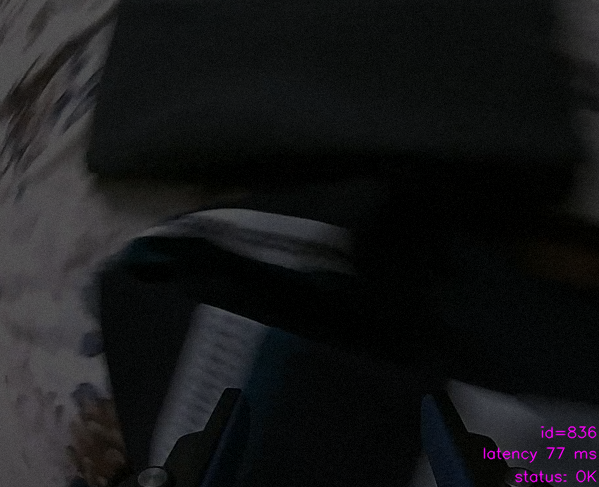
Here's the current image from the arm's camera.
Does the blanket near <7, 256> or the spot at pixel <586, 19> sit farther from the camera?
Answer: blanket near <7, 256>
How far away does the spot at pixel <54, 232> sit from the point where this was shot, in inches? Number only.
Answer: 12.5
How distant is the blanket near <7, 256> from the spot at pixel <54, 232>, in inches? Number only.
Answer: 3.8
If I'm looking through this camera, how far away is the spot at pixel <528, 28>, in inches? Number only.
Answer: 7.5
